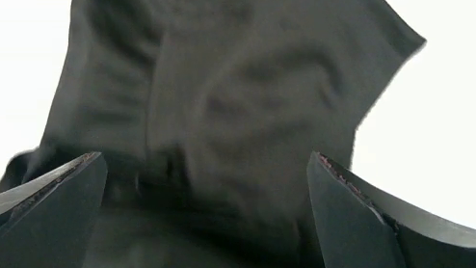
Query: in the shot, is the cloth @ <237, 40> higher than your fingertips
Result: Yes.
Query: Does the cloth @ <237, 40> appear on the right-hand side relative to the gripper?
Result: yes
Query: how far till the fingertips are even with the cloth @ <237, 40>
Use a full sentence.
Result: Projected onto the approach axis, the distance from the fingertips to the cloth @ <237, 40> comes to 0.098 m.
